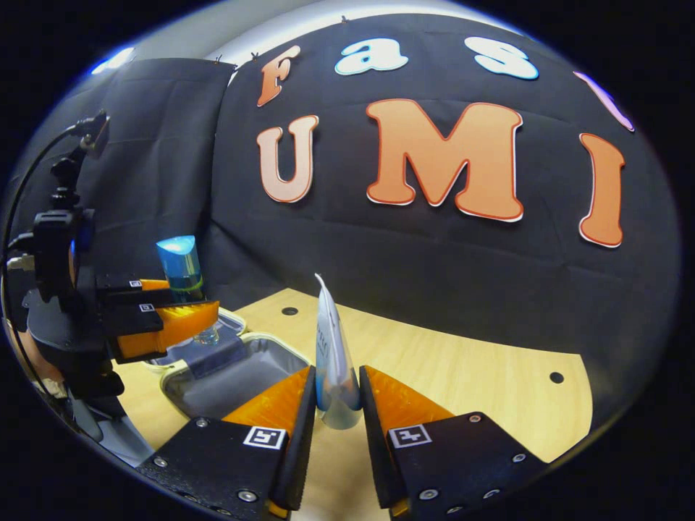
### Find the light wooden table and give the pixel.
(469, 376)

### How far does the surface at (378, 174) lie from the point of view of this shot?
around 503 millimeters

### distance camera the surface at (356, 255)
around 620 millimeters

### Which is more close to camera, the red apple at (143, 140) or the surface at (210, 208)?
not in the image

